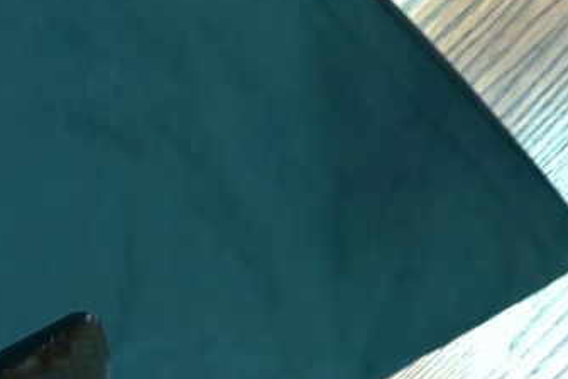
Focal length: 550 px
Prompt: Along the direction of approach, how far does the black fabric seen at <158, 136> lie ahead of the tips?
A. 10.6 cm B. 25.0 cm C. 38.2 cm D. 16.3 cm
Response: D.

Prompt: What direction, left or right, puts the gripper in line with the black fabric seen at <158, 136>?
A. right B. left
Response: B.

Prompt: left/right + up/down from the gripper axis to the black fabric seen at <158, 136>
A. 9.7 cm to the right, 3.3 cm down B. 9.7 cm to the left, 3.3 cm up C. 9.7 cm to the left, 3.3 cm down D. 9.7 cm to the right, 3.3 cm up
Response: C.

